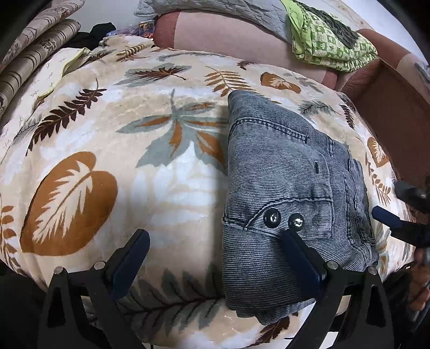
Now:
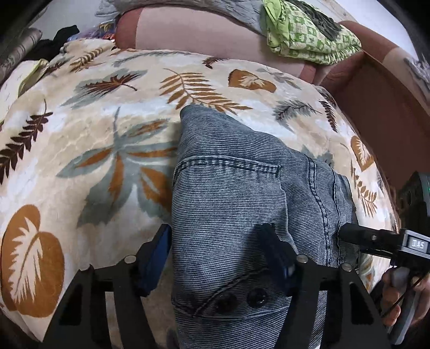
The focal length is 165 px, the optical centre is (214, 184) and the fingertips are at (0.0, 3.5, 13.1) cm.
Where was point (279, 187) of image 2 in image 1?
[307, 148]
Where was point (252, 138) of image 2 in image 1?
[286, 113]
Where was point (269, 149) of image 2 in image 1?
[299, 123]
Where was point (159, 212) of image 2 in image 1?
[212, 161]
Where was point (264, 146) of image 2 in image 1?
[295, 121]
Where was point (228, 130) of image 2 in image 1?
[269, 105]
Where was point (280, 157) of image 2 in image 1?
[307, 130]
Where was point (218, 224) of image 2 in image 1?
[265, 156]
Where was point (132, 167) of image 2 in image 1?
[189, 130]
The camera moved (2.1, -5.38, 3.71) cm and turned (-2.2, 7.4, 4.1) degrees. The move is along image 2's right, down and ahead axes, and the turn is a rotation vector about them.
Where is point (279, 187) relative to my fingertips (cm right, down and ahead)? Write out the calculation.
Same point in image 1: (307, 148)
Lens distortion: too large to triangulate
Estimated depth ≈ 12.3 cm
Right of the camera ≈ 5.1 cm
Down from the camera ≈ 0.3 cm
From the fingertips = (right, down, depth) - fingertips = (5.1, 0.3, 12.3) - (0.0, 3.5, 13.1) = (5.1, -3.2, -0.8) cm
Between the fingers? no
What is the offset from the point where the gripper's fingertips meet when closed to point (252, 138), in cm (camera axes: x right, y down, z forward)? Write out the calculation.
Same point in image 1: (286, 113)
Lens distortion: too large to triangulate
Estimated depth ≈ 13.1 cm
Right of the camera ≈ 3.2 cm
Down from the camera ≈ -3.8 cm
From the fingertips = (right, down, depth) - fingertips = (3.2, -3.8, 13.1) - (0.0, 3.5, 13.1) = (3.2, -7.3, 0.0) cm
Between the fingers? no
